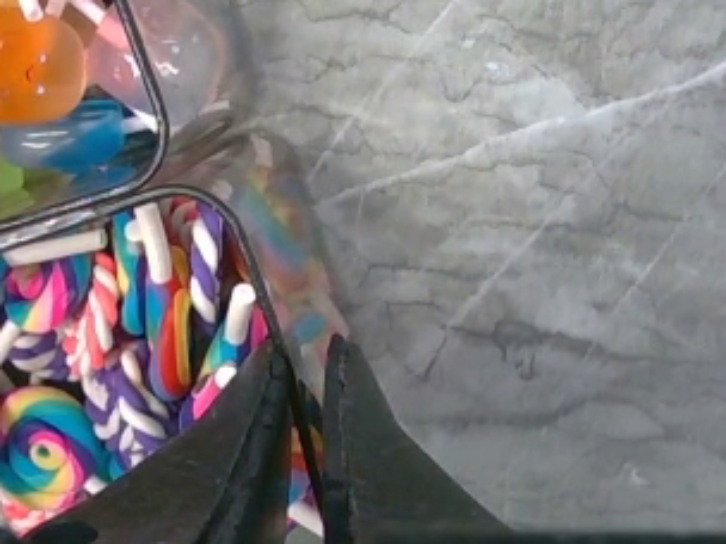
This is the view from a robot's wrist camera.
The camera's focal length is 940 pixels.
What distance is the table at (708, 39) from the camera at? Approximately 17.0cm
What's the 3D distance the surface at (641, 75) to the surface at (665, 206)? Approximately 2.5cm
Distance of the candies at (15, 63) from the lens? Approximately 15.6cm
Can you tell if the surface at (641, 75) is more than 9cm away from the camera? Yes
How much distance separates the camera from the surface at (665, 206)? Approximately 18.0cm
